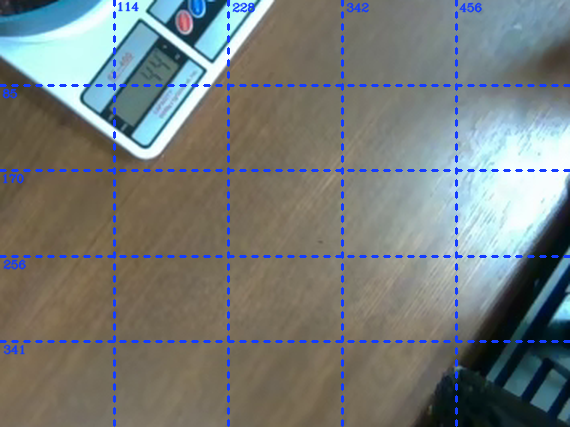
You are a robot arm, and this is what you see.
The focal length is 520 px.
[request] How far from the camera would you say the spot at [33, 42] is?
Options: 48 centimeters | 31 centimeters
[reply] 31 centimeters
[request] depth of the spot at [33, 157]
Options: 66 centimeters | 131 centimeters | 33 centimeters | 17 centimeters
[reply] 33 centimeters
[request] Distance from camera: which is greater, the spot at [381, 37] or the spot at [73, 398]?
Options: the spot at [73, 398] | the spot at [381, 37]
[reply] the spot at [381, 37]
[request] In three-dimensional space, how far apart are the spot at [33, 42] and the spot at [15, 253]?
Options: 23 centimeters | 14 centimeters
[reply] 14 centimeters
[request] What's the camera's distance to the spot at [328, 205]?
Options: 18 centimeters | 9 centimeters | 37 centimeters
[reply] 37 centimeters
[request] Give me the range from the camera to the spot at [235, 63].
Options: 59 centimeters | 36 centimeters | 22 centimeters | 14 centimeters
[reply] 36 centimeters
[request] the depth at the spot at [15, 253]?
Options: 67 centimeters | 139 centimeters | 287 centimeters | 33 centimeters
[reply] 33 centimeters
